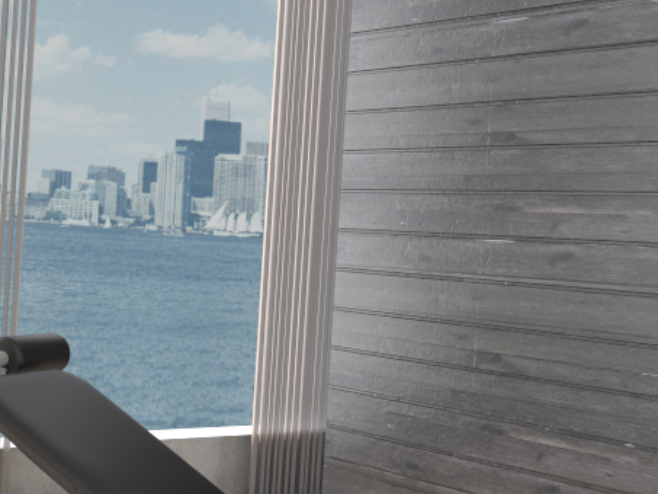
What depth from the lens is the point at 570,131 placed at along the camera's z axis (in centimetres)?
343

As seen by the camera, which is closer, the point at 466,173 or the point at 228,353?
the point at 466,173

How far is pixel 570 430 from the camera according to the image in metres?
3.38

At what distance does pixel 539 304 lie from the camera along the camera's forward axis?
3480 millimetres

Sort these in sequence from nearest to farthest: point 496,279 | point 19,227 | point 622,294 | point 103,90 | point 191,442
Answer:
point 622,294 → point 496,279 → point 19,227 → point 191,442 → point 103,90

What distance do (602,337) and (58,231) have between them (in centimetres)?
3028

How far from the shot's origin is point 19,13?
106 feet

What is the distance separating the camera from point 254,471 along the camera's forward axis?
4553mm

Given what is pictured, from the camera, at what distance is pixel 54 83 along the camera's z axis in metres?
32.6

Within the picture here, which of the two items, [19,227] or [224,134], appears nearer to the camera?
[19,227]

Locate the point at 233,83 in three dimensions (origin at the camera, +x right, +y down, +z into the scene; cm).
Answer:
(-248, -423, 3330)

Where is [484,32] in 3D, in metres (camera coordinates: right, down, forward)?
(0.44, -0.61, 3.69)

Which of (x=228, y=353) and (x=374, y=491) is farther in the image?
(x=228, y=353)

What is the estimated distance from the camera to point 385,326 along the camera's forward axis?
396cm

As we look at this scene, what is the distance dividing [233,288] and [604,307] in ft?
99.2

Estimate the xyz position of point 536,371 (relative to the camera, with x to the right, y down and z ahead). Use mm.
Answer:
(560, 335, 3478)

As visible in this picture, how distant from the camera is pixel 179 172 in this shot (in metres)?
33.1

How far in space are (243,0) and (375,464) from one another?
3026cm

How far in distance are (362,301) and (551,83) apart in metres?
0.97

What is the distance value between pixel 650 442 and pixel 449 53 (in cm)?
129

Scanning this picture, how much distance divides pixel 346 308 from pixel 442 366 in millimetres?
473

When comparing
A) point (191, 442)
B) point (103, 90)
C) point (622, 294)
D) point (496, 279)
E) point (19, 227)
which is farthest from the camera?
point (103, 90)

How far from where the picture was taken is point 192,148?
3312 centimetres
